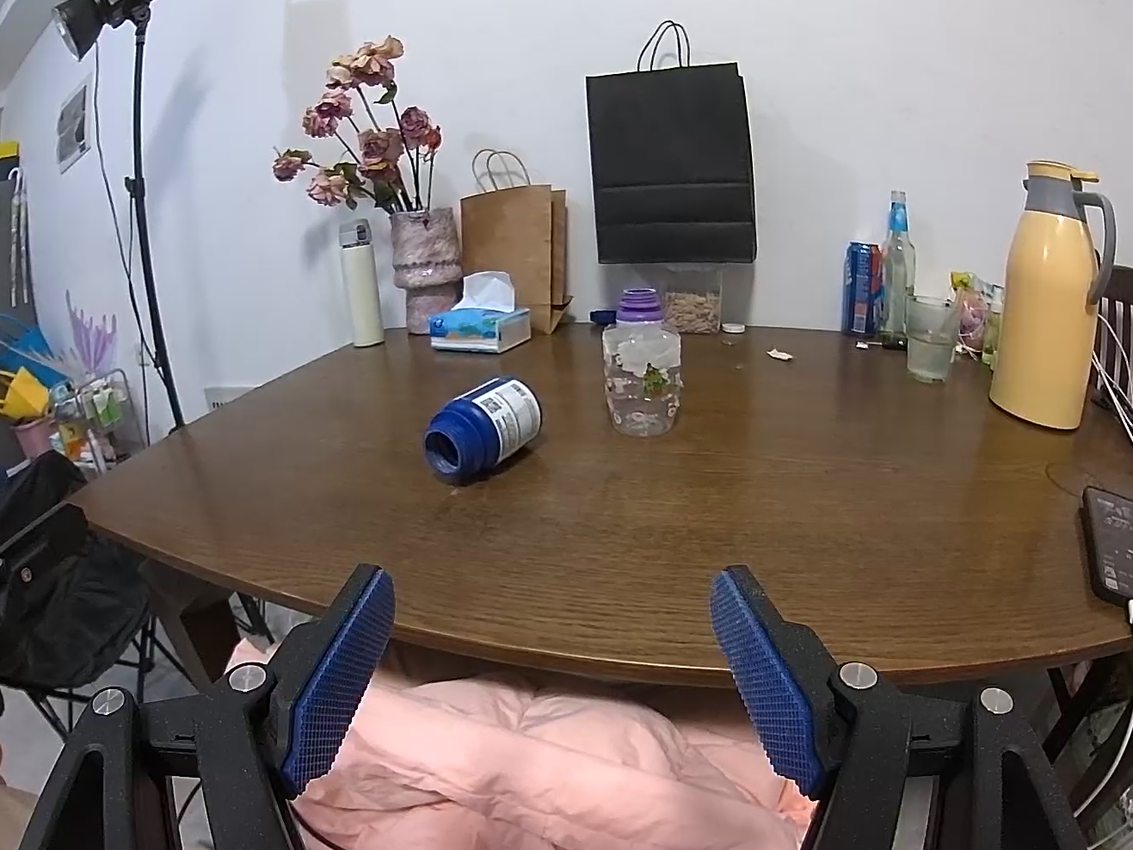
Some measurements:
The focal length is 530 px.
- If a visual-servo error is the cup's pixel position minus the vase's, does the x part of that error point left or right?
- Right
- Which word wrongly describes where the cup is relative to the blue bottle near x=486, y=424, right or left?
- Left
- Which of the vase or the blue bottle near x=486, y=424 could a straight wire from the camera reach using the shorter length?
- The blue bottle
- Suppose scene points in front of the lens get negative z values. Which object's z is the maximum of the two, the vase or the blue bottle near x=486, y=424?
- The blue bottle
